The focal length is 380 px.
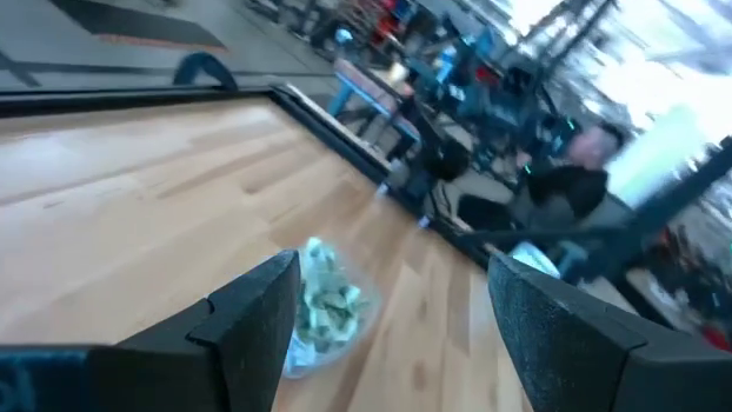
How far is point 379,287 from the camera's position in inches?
19.86

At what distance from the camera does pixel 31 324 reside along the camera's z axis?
0.24 meters

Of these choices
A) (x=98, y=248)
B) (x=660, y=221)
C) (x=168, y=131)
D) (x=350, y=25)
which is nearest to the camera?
(x=98, y=248)

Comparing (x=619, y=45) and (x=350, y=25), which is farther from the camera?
(x=350, y=25)

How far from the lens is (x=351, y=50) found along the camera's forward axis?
4572mm

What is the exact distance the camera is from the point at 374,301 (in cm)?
47.5

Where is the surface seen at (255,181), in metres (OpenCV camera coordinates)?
(-0.150, -0.033, 0.519)

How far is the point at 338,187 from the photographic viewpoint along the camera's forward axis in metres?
0.67

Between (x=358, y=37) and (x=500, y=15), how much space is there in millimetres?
1619

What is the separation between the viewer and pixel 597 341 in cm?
6.5

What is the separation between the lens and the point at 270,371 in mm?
84

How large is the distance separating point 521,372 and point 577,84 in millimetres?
4223

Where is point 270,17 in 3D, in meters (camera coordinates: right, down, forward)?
(-1.144, -2.251, 4.523)

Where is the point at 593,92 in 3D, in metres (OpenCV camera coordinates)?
(2.164, -1.080, 3.602)

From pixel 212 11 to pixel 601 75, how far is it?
390.1 cm

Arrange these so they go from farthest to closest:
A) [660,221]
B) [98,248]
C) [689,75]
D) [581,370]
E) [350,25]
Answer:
[350,25], [689,75], [660,221], [98,248], [581,370]

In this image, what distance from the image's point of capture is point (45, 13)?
2.17 metres

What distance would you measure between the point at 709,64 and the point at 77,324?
175.91 inches

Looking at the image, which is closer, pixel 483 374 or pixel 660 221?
pixel 483 374

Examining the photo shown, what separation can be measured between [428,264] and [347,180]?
213 millimetres

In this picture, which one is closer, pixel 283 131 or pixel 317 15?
pixel 283 131

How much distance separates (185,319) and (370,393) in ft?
1.09

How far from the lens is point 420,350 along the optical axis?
45.4 centimetres
